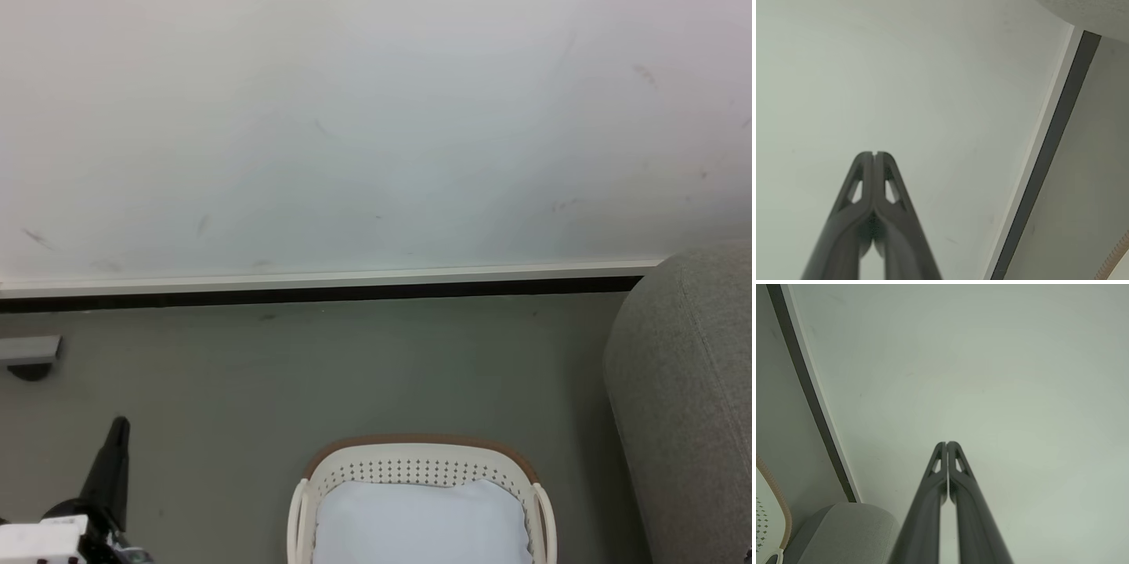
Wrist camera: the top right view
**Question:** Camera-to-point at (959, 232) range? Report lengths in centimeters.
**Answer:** 88.9

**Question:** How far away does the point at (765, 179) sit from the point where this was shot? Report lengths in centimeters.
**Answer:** 67.4

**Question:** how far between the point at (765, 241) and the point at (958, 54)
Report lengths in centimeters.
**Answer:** 66.0

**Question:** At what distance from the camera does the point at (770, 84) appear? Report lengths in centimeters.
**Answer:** 58.1

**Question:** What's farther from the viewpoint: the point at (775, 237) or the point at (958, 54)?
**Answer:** point at (775, 237)

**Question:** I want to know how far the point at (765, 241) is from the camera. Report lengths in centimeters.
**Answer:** 75.2

